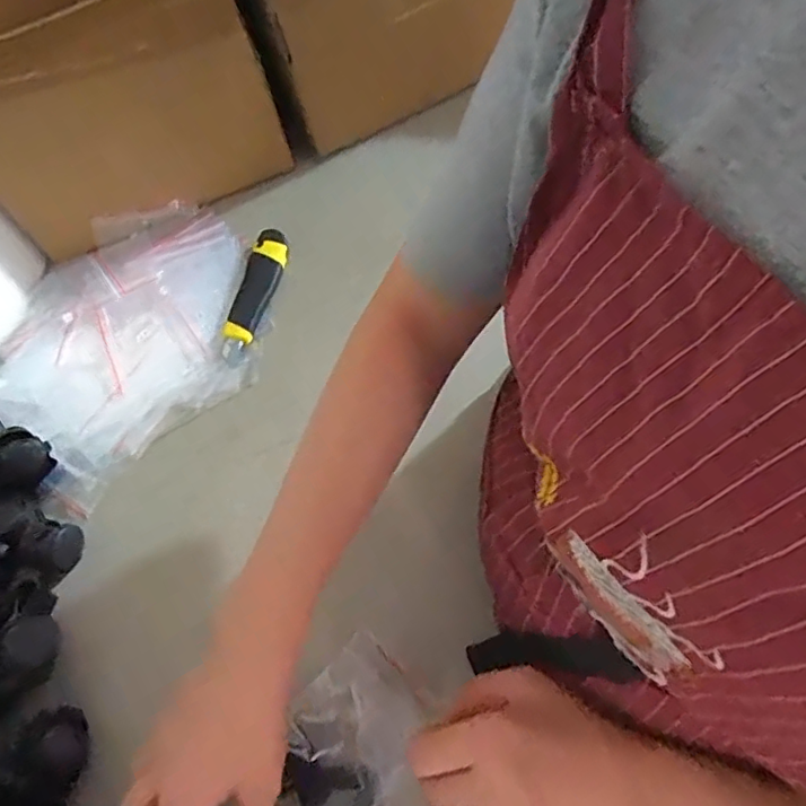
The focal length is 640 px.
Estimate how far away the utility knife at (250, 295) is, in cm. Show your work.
Opposite edges: (279, 230), (226, 359)
True size parallel to the image plane ≈ 14.4 cm
Size in the image = sqrt((279 - 226)^2 + (359 - 230)^2) = 139 px
Distance from the camera = focal length * true size / size in the image = 640 * 14.4 / 139 = 66.3 cm
